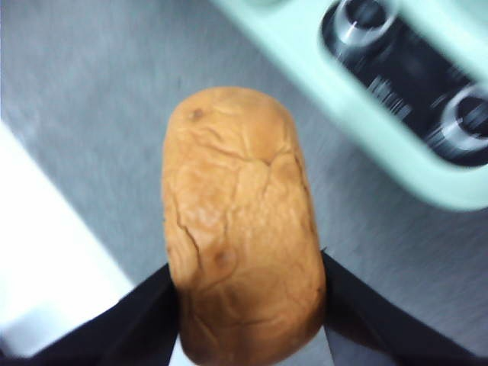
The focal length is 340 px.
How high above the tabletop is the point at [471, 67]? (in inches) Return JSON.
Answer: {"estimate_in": 2.3}
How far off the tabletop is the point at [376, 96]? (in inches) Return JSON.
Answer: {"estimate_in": 2.3}
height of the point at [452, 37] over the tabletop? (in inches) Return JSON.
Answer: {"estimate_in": 2.3}
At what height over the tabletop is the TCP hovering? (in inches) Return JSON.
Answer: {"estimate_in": 6.0}
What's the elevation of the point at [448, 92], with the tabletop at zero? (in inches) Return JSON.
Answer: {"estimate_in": 2.4}
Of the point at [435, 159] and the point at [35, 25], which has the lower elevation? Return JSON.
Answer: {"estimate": "point at [35, 25]"}
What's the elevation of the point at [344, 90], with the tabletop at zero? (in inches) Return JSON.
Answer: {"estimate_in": 2.3}
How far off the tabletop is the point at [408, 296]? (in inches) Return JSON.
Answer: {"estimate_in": 0.0}
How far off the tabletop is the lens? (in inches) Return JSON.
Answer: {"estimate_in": 10.8}
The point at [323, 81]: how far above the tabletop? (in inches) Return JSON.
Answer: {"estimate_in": 2.3}
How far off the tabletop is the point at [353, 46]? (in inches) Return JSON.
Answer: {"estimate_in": 2.8}
